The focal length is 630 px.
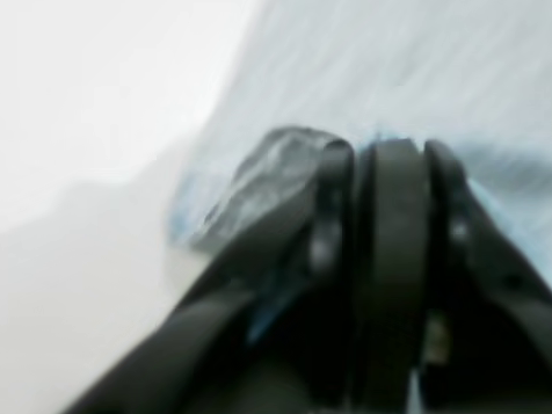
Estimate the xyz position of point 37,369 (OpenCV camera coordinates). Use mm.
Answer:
(-66, 46, 193)

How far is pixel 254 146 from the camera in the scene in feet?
0.702

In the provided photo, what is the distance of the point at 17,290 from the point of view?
0.193 m

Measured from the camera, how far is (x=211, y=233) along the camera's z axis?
0.205 m

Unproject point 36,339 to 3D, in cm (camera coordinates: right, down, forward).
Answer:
(-6.6, 3.8, 19.4)

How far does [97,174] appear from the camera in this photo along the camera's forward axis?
0.202 metres

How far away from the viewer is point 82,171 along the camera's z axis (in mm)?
201

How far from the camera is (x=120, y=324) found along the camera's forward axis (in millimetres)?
200

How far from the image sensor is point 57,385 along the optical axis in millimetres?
194

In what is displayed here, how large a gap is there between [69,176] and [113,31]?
0.047 m

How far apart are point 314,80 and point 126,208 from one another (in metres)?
0.078

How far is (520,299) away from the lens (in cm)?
7.9

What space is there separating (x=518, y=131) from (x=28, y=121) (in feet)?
0.590

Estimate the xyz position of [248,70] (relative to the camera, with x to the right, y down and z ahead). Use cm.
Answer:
(-0.8, -4.6, 22.0)

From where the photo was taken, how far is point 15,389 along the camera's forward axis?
0.191 m

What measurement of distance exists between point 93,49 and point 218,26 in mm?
40

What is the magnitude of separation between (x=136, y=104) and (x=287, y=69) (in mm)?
52
